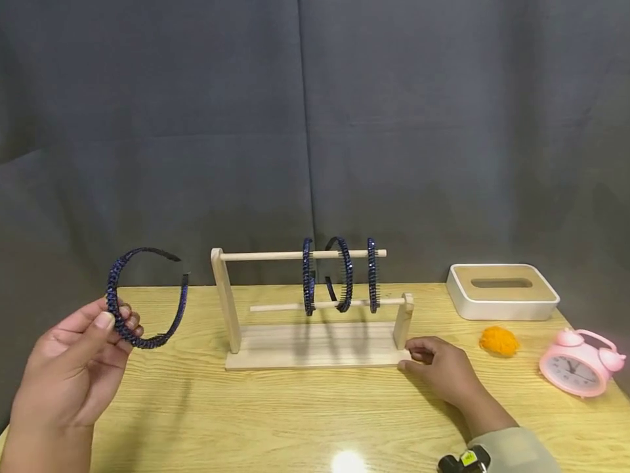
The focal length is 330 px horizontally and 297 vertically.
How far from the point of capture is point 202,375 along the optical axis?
58.2 cm

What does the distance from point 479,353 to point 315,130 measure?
0.527 meters

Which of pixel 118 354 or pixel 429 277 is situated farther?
pixel 429 277

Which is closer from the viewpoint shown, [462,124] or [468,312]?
[462,124]

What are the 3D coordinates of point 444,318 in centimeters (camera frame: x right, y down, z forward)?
(26.3, 18.5, 68.0)

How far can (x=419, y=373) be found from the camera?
1.778ft

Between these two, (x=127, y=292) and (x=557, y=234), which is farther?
(x=127, y=292)

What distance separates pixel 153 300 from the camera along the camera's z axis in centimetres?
71.8

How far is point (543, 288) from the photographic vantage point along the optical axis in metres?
0.667

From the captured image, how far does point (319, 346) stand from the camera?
2.018 ft

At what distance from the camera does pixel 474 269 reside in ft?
2.336

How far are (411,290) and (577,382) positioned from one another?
1.035 feet

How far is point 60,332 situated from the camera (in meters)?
0.317

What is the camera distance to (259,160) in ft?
1.886

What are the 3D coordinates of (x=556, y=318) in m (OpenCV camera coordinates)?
(0.484, 0.181, 0.673)

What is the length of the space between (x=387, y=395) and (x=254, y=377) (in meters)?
0.228

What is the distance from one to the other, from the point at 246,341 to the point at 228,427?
0.525ft

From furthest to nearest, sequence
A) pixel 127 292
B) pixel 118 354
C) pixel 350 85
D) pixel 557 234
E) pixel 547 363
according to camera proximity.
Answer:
pixel 127 292 → pixel 557 234 → pixel 547 363 → pixel 350 85 → pixel 118 354

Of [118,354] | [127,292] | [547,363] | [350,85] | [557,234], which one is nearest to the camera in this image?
[118,354]

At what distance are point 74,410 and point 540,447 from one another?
0.522m

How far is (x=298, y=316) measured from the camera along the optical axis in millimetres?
676

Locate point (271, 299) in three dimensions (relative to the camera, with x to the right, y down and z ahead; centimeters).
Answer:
(-9.8, 15.4, 73.2)

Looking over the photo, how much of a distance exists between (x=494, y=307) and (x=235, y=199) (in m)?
0.547
